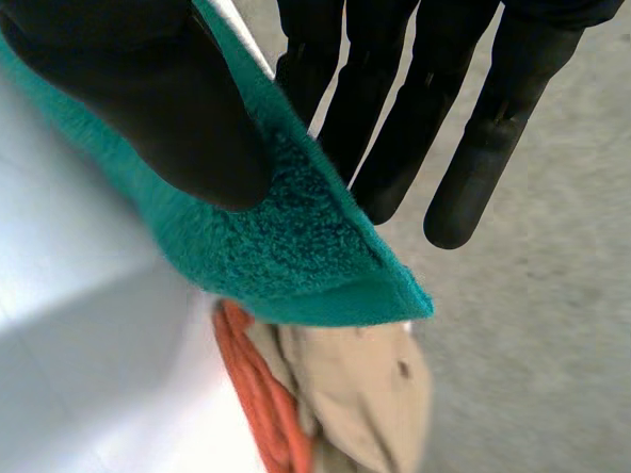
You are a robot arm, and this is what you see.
Input: How far is the point at [626, 329] from me, looking through this camera?
Output: Roughly 0.608 metres.
Input: How far does the camera sit from the point at [244, 339]?
Output: Around 0.368 metres.
Input: In this image, which is closer: the point at [140, 391] or the point at [505, 375]?
Output: The point at [140, 391] is closest.
Input: For the log: distance between the point at [474, 253] and the point at [244, 339]?
Output: Approximately 0.444 metres.
Input: Estimate depth: the point at [11, 201].
Output: I'd estimate 0.298 metres.
